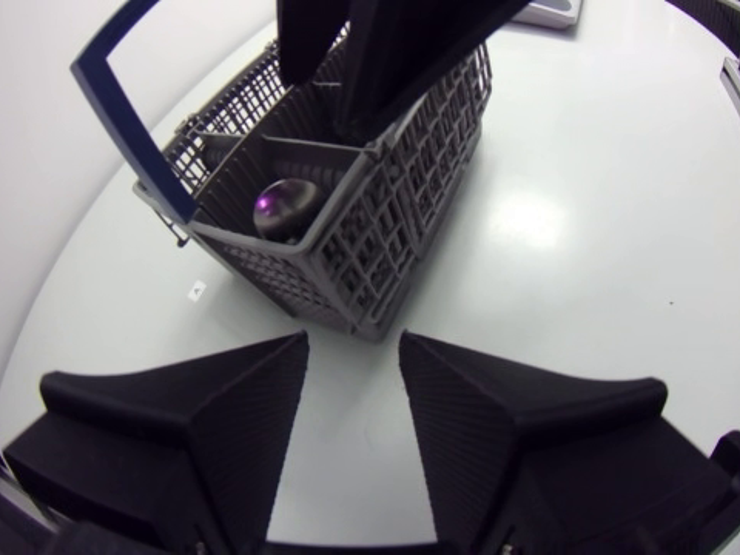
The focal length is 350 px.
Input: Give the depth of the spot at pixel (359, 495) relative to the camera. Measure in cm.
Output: The spot at pixel (359, 495) sits about 17.5 cm away.
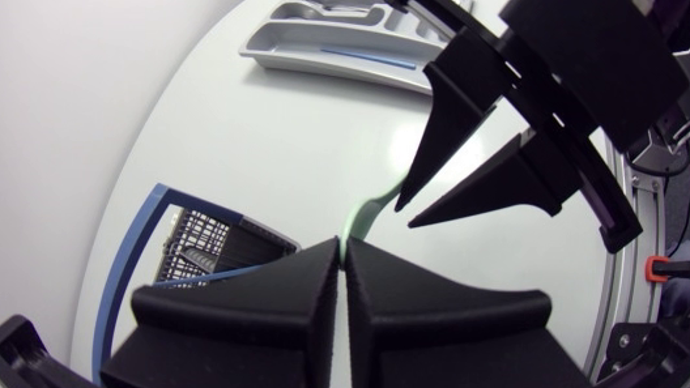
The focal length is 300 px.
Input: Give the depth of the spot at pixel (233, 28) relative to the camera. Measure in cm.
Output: The spot at pixel (233, 28) sits about 60.3 cm away.
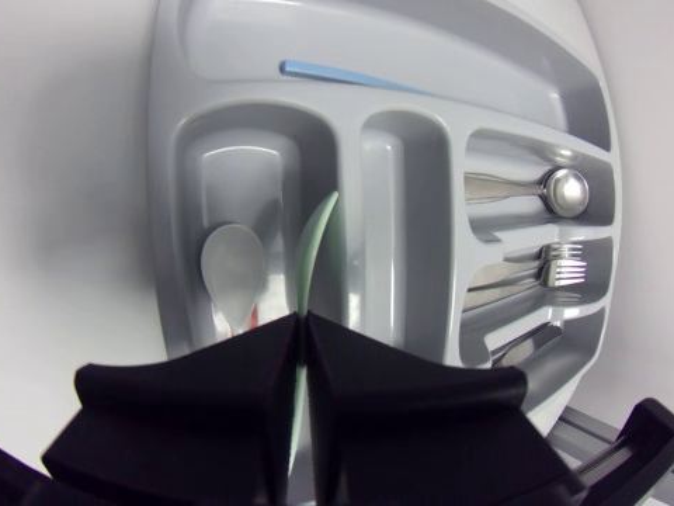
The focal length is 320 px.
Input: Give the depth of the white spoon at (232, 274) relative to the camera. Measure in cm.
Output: The white spoon at (232, 274) sits about 13.2 cm away.
